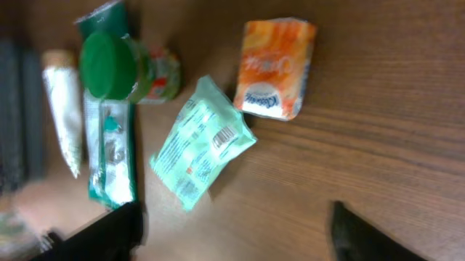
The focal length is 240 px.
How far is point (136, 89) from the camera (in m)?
0.24
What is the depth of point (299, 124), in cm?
20.3
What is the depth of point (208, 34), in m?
0.25
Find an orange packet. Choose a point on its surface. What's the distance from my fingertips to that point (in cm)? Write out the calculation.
Where the fingertips would meet: at (229, 216), depth ≈ 9.5 cm
Orange packet: at (278, 38), depth ≈ 18.2 cm
Forward = object depth - fingertip depth = 18.2 - 9.5 = 8.7 cm
Right of the fingertips ≈ 3.7 cm
Down from the fingertips ≈ -10.5 cm
Straight-line distance = √(forward² + right² + down²) = √(8.7² + 3.7² + (-10.5)²) = 14.1 cm
